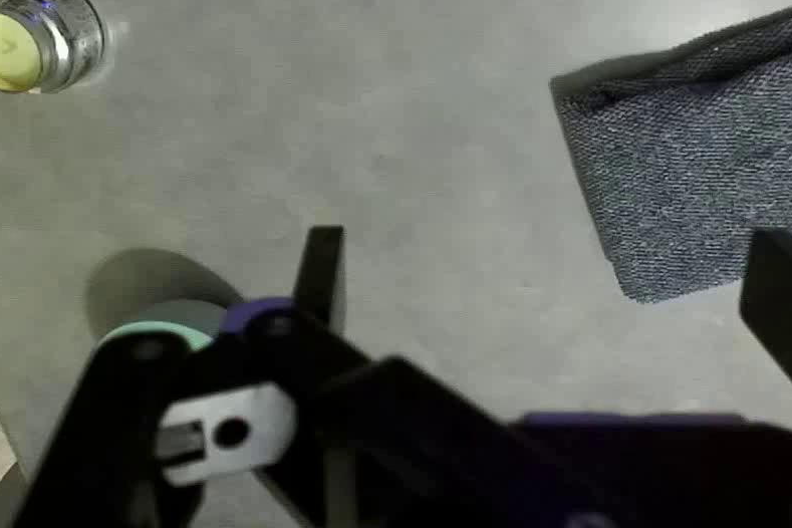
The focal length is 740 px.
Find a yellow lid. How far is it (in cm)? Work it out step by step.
Location: (3, 52)
Endpoints: (2, 14), (2, 89)
Size in the image = 89 - 14 = 75 px
Real size ~ 5.3 cm
Distance from the camera = focal length * real size / size in the image = 740 * 5.3 / 75 = 52.3 cm
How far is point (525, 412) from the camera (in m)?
0.64
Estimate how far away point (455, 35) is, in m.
0.51
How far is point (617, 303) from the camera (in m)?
0.58
